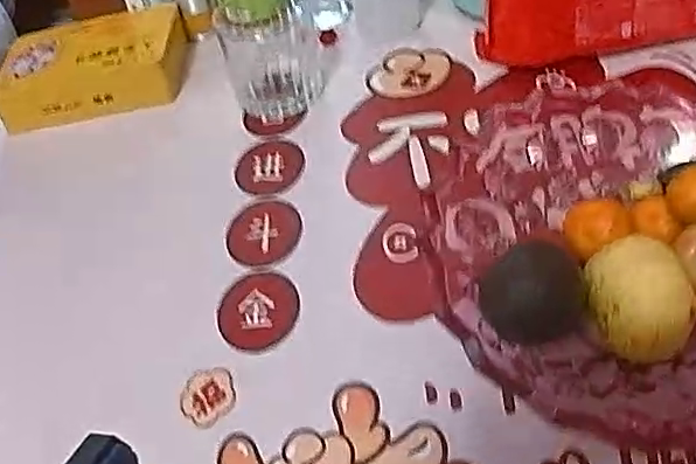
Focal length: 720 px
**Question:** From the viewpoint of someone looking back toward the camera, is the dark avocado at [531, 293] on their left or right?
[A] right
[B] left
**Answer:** B

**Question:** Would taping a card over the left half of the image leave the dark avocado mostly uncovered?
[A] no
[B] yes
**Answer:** B

